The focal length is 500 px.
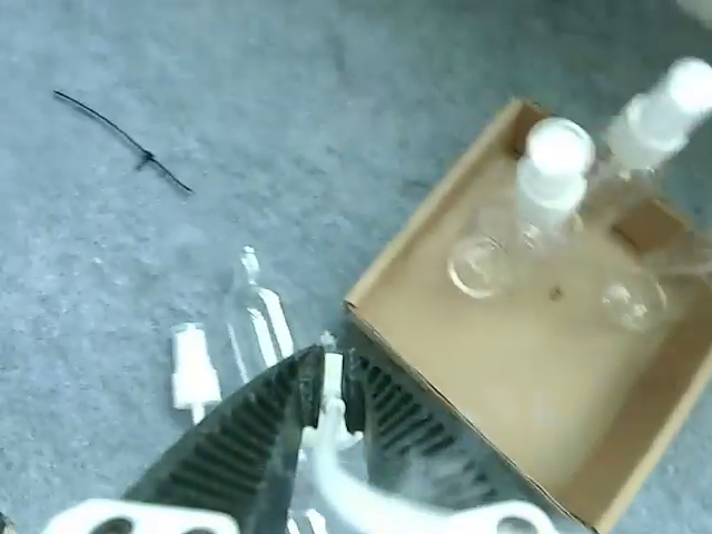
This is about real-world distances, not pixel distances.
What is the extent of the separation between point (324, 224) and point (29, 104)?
7.81 inches

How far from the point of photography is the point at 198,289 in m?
0.283

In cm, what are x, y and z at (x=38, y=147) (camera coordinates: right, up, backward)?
(-19.9, 7.2, -30.2)

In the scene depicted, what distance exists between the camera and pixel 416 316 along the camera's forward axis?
0.918 feet

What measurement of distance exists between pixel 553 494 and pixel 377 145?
0.712 ft

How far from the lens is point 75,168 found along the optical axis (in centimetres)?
30.0

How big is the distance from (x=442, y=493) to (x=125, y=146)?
0.293 metres

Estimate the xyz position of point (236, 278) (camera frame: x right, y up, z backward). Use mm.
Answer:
(-76, -6, -285)

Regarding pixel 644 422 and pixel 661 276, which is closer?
pixel 644 422

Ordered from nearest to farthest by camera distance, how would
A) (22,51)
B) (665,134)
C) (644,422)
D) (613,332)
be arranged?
1. (665,134)
2. (644,422)
3. (613,332)
4. (22,51)

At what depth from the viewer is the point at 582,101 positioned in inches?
12.59

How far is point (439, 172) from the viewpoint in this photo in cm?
30.4

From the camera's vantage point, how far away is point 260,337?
278 millimetres

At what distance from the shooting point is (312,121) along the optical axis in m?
0.310

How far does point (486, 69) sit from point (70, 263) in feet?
0.909

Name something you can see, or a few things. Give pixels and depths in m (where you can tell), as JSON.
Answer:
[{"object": "shallow brown cardboard box", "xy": [428, 211], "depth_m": 0.255}, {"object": "clear round bottle", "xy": [551, 168]}]

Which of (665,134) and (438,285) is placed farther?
(438,285)

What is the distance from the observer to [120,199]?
11.63 inches
